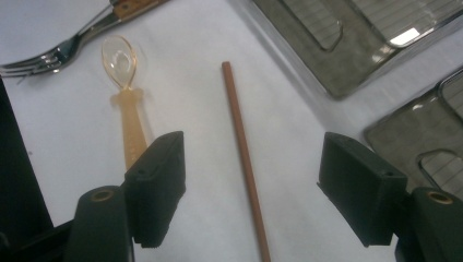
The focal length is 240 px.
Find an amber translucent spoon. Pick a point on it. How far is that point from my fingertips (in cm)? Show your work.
Where the fingertips would meet: pixel (250, 144), depth ≈ 11.2 cm
Amber translucent spoon: pixel (118, 54), depth ≈ 21.6 cm
Ahead = object depth - fingertip depth = 21.6 - 11.2 = 10.4 cm
Right of the fingertips ≈ -11.2 cm
Down from the fingertips ≈ -7.7 cm
Distance = √(ahead² + right² + down²) = √(10.4² + (-11.2)² + (-7.7)²) = 17.1 cm
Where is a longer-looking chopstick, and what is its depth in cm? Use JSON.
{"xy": [225, 64], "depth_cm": 21.4}
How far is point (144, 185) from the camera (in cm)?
6.6
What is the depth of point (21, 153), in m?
0.19
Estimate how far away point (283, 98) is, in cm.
21.2
